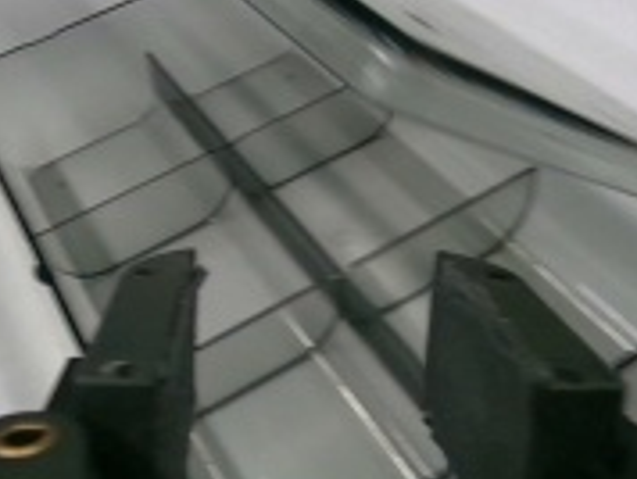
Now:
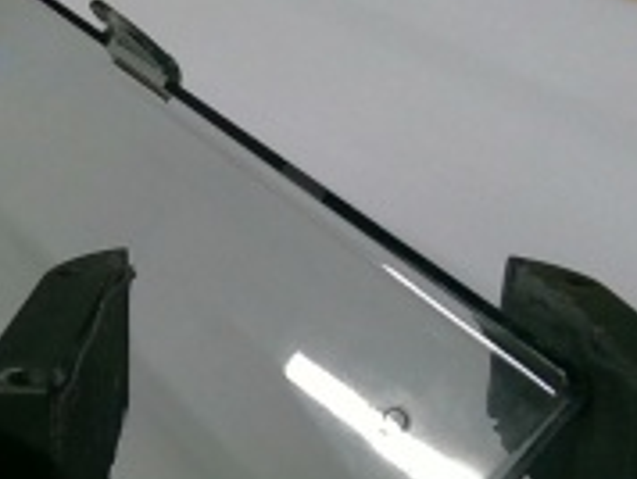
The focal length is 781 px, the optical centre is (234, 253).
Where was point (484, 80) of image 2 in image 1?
out of view
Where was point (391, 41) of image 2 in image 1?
out of view
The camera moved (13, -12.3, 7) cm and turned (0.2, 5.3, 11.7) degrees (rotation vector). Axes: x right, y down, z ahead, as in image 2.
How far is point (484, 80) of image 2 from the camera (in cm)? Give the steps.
In image 1: out of view, so can't triangulate
Estimated depth ≈ 23.6 cm
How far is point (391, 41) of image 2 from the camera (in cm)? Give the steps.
In image 1: out of view, so can't triangulate
Estimated depth ≈ 25.8 cm
